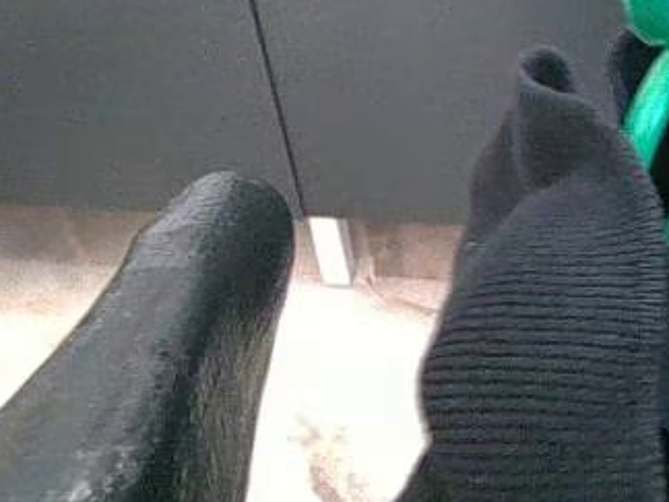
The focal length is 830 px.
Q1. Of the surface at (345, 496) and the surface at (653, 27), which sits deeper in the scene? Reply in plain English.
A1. Between the surface at (345, 496) and the surface at (653, 27), the more distant from the lens is the surface at (345, 496).

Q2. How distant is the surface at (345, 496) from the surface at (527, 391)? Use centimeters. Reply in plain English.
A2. distance from the surface at (527, 391) to the surface at (345, 496) is roughly 79.6 cm

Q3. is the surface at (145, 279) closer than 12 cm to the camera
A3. yes

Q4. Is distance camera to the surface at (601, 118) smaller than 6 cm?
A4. no

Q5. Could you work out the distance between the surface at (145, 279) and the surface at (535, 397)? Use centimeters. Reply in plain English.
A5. As the crow flies, the surface at (145, 279) to the surface at (535, 397) is 3.6 cm.

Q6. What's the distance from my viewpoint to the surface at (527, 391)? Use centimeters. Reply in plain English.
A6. The camera depth at the surface at (527, 391) is 7.3 cm.

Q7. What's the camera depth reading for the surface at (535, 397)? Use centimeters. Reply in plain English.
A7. The camera sees the surface at (535, 397) at a depth of 7.2 cm.

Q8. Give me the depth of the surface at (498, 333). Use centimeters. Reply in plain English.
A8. The range from the camera to the surface at (498, 333) is 7.5 cm.

